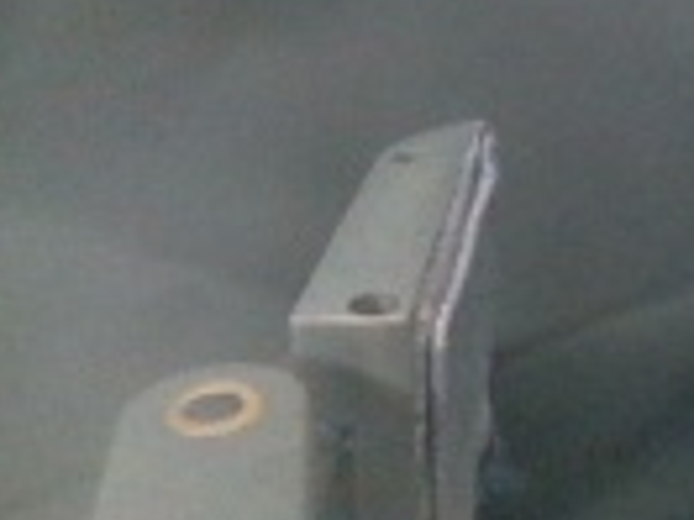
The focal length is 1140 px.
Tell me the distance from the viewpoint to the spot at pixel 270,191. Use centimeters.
Estimated at 15.7 centimeters.
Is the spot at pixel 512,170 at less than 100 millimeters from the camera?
no
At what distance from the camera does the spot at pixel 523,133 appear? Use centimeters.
It's roughly 15.0 centimeters from the lens.
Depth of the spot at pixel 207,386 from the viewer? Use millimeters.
I'd estimate 74 millimeters.
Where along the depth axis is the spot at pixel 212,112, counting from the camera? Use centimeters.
The depth is 16.4 centimeters.
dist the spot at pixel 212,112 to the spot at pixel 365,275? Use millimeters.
It's about 89 millimeters.
